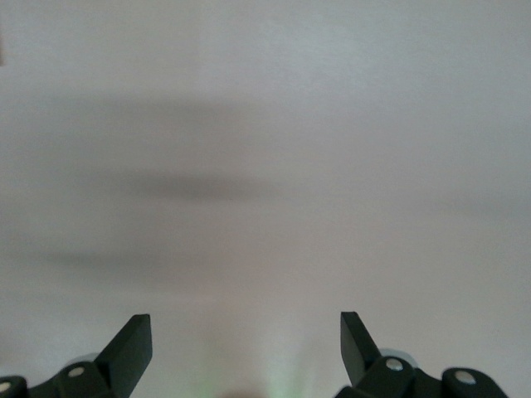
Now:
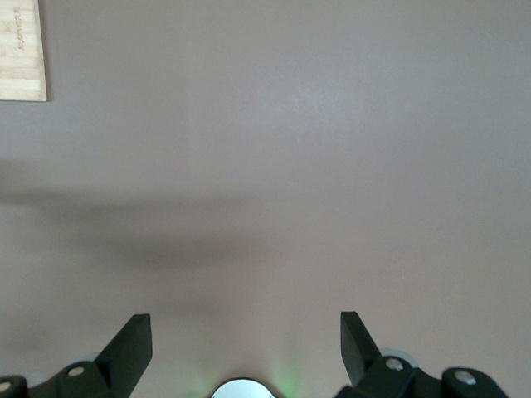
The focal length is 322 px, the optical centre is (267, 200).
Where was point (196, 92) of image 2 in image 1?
[210, 74]
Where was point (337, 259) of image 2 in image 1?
[365, 293]
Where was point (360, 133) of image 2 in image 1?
[422, 151]
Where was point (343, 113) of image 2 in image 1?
[405, 122]
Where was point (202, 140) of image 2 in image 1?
[213, 140]
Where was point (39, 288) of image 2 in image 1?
[1, 300]
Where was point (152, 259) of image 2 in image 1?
[142, 278]
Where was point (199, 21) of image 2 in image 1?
out of view
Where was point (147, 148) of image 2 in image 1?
[139, 145]
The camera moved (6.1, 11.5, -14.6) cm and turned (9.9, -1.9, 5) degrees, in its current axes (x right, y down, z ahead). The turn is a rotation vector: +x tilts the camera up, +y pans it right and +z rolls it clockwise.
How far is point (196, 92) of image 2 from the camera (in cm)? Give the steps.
Match in image 1: (210, 74)
Lens distortion: small
Without the rotation = (210, 74) rotated by (-9.9, 1.9, -5) degrees = (216, 140)
Shift in y = 140 - 92 = 48 px
Pixels from centre = 140 - 200 = -60 px
Depth = (focal length * move down - pixels from centre * move ahead) / shift = (322 * 11.5 - (-60) * (-14.6)) / 48 = (3703 - 876) / 48 = 2827 / 48 = 58.9 cm
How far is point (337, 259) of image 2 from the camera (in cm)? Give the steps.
Match in image 1: (365, 293)
Lens distortion: small
Without the rotation = (365, 293) rotated by (-9.9, 1.9, -5) degrees = (395, 348)
Shift in y = 348 - 259 = 89 px
Pixels from centre = 348 - 200 = 148 px
Depth = (focal length * move down - pixels from centre * move ahead) / shift = (322 * 11.5 - 148 * (-14.6)) / 89 = (3703 - (-2160.8)) / 89 = 5863.8 / 89 = 65.9 cm
